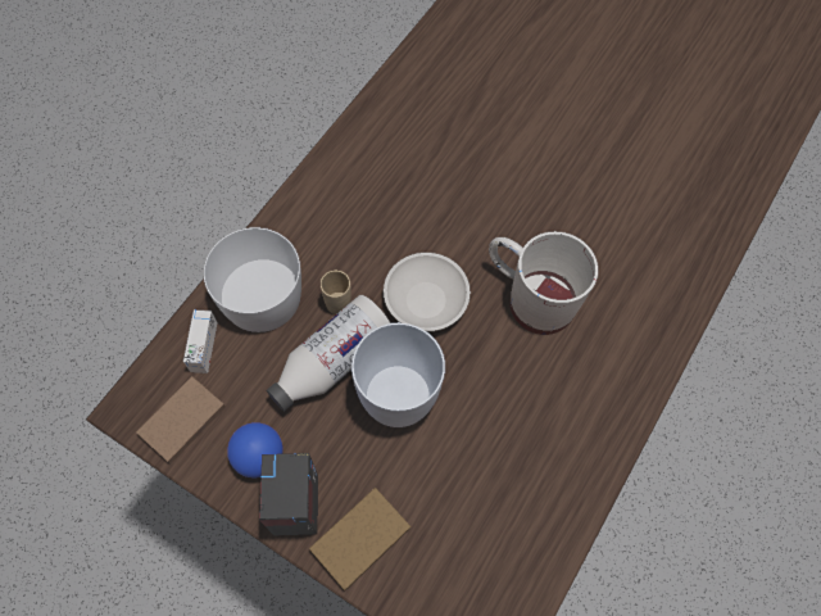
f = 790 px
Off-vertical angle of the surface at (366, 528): 90°
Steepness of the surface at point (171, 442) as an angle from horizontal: 0°
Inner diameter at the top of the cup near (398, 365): 8.9 cm
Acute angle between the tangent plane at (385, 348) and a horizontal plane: 84°
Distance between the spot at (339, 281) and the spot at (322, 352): 10.2 cm
